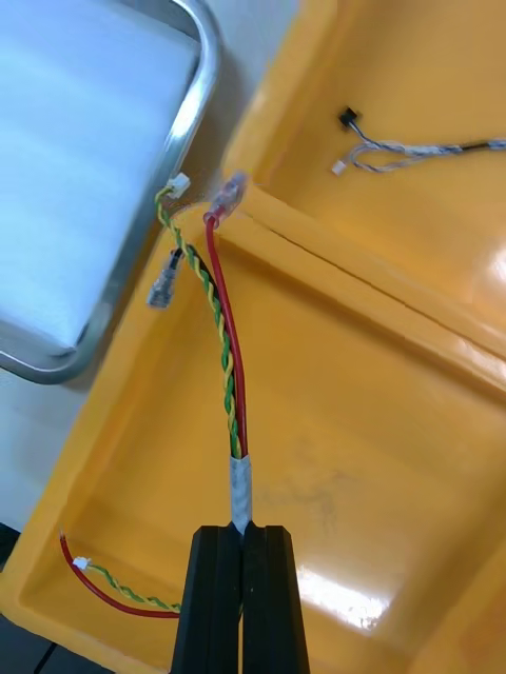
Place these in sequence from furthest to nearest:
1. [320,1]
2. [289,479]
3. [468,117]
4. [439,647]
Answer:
[439,647]
[289,479]
[468,117]
[320,1]

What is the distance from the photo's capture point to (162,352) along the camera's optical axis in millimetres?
301

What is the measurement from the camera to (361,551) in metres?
0.33

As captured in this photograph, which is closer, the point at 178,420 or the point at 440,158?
the point at 440,158

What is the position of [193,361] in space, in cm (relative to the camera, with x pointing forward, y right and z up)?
(30.1, -3.6, -1.8)

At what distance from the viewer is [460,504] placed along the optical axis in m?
0.32

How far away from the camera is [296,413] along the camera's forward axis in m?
0.30

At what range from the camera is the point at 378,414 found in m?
0.30

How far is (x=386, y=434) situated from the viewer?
12.04 inches

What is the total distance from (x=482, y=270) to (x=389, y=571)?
242mm

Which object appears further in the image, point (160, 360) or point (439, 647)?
point (439, 647)

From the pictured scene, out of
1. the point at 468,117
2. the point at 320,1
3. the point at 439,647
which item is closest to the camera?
the point at 320,1

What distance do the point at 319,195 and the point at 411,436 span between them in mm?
185

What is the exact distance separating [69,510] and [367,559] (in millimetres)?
230

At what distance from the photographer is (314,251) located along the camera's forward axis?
0.22 metres

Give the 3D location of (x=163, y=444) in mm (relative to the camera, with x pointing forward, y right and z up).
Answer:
(315, -61, -82)

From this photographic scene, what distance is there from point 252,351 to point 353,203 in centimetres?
12.1

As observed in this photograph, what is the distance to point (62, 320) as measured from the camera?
296 mm

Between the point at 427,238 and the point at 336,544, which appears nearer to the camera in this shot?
the point at 427,238

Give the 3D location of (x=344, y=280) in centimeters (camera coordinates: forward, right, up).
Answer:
(22.2, 5.3, 3.0)

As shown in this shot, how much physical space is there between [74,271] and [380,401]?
0.774 feet

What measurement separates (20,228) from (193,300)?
129 millimetres

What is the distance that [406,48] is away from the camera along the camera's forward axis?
255 mm
